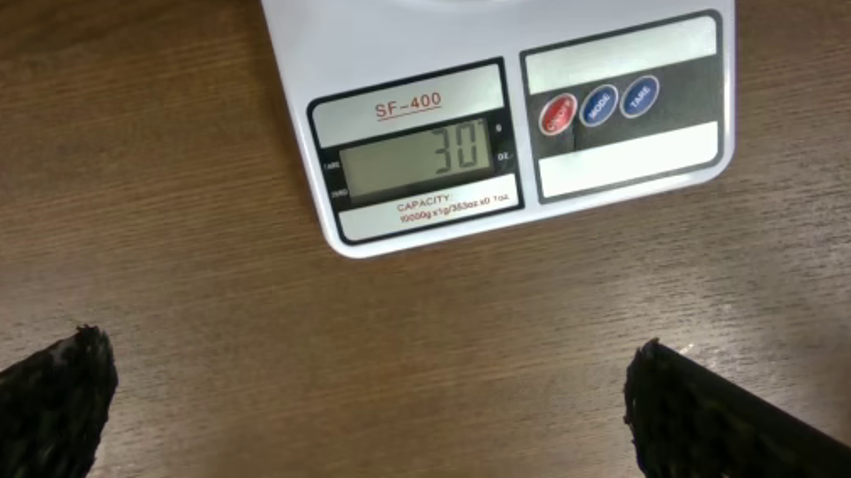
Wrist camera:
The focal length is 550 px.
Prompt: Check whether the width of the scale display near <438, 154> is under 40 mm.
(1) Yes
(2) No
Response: (1)

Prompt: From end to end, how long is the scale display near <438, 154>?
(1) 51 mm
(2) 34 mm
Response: (1)

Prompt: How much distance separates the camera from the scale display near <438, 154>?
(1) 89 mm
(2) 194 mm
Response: (2)

